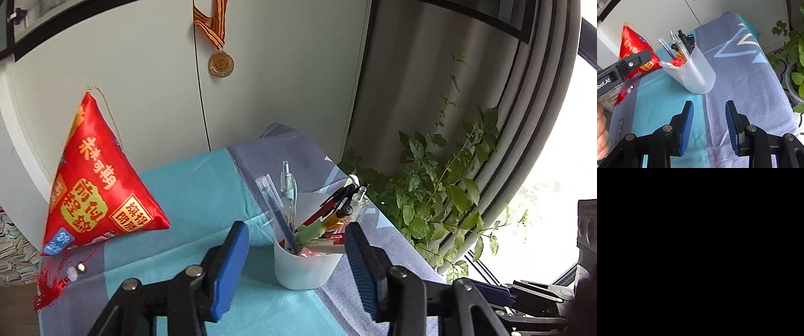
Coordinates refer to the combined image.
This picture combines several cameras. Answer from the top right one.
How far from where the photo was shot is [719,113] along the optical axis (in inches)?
9.02

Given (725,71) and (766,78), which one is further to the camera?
(725,71)

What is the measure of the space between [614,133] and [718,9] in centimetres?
73.0

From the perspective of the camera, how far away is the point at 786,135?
6.4 cm

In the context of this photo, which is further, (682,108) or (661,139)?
(682,108)

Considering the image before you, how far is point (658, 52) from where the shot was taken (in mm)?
500

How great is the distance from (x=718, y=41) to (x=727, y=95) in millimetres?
171

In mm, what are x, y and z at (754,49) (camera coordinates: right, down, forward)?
(120, -76, 261)

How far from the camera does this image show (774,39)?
0.728 metres

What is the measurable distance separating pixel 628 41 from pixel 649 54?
0.936 feet

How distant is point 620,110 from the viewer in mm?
425

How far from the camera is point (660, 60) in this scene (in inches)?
17.92

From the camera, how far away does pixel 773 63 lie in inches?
20.40

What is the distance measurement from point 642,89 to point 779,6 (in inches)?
32.22

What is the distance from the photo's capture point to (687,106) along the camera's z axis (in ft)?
0.368

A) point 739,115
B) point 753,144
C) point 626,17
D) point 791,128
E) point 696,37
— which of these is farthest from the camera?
point 626,17

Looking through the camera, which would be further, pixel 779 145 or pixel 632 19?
pixel 632 19

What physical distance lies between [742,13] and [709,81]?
0.539 m

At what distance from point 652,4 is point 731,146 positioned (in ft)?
2.195

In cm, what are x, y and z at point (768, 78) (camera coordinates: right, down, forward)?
(12.5, -0.9, 21.1)

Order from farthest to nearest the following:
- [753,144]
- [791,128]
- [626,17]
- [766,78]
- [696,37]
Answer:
[626,17] → [696,37] → [766,78] → [791,128] → [753,144]

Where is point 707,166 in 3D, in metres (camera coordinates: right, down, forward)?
(0.008, 0.140, 0.183)

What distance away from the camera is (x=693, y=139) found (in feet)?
0.736
